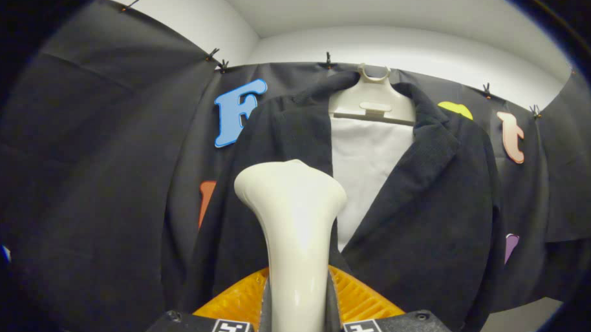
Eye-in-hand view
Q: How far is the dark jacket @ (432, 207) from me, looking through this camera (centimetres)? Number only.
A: 17.7
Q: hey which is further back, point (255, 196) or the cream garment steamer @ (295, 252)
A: point (255, 196)
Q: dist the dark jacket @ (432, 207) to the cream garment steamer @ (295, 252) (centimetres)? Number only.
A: 15.8
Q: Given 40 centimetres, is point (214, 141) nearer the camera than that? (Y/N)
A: N.
